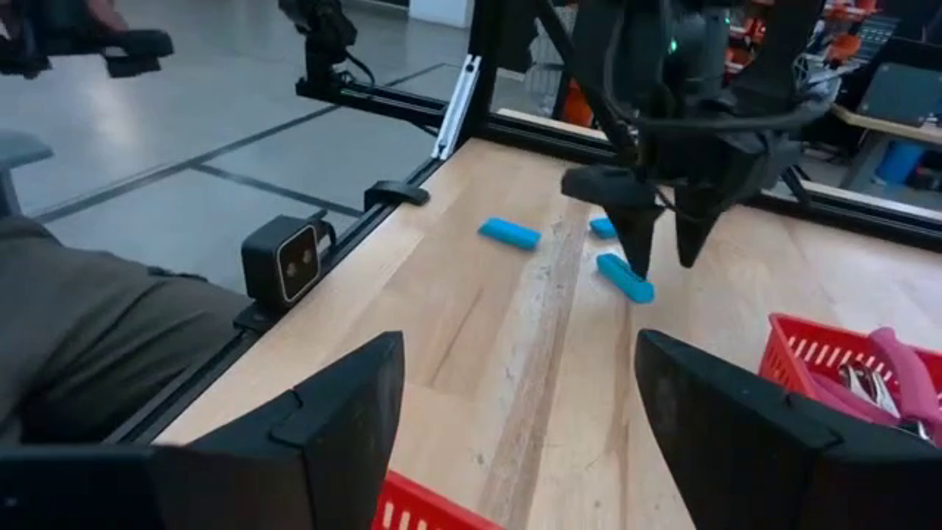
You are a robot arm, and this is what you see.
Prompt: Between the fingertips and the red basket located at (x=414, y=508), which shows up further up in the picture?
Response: the fingertips

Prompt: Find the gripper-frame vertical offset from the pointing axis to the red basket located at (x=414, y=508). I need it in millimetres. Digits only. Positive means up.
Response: -86

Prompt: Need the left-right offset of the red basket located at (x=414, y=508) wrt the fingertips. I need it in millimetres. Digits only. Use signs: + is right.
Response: -32

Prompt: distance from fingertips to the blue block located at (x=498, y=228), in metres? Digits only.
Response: 0.339

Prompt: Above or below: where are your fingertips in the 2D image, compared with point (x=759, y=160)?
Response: below

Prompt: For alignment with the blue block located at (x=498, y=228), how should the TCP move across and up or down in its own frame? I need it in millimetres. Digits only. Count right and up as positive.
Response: (13, -67)

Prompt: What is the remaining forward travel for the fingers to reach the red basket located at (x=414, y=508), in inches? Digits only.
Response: 1.3

